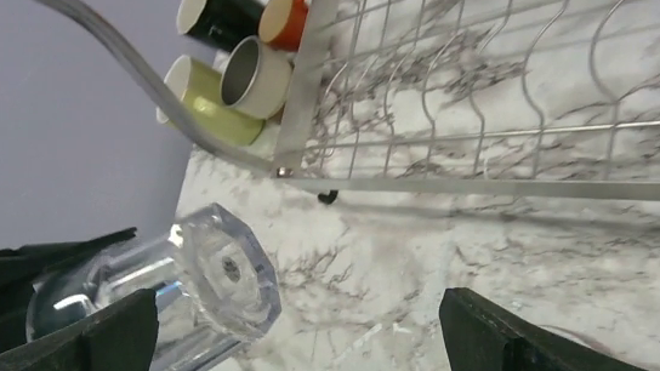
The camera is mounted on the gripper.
If you convert top-origin pixel y to y-up coordinates using y' = height - y, which has the larger y', the yellow mug near [193, 81] or the bright orange mug near [283, 21]?
The bright orange mug.

Which of the yellow mug near [193, 81] or the bright orange mug near [283, 21] has the larger y coordinate if y increases upward in the image?
The bright orange mug.

